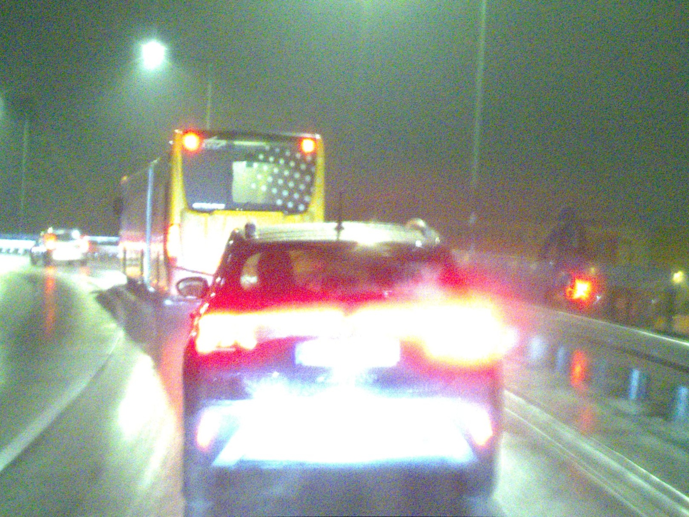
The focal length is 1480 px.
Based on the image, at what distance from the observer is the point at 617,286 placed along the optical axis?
67.2 ft

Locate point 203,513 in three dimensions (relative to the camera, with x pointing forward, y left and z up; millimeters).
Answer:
(7012, 667, -1200)

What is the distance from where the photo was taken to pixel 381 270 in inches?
280

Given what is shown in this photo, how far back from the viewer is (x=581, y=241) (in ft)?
67.9

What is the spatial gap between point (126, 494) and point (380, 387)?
84.0 inches

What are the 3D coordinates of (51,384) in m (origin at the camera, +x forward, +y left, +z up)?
(14.08, 2.79, -1.18)

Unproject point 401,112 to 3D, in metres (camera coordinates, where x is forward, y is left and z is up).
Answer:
(7.17, -0.28, 0.71)

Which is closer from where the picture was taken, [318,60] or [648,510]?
[318,60]

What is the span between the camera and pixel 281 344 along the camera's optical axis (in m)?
7.03

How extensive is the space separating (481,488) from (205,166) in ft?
53.6

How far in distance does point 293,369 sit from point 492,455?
3.42ft

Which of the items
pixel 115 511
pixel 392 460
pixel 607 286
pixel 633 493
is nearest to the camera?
pixel 392 460

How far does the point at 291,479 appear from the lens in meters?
7.00

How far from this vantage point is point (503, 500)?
7109 mm

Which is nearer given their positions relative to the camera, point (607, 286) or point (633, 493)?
point (633, 493)

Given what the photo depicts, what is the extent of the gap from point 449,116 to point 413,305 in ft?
3.08

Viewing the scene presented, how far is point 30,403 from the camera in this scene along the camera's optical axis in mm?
12603

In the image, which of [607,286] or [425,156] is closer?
[425,156]

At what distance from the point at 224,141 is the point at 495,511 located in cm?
1632

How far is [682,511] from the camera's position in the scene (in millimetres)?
7870

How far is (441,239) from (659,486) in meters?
2.30

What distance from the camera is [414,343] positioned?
712 cm

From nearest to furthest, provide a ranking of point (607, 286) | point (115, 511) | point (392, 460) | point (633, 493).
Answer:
1. point (392, 460)
2. point (115, 511)
3. point (633, 493)
4. point (607, 286)
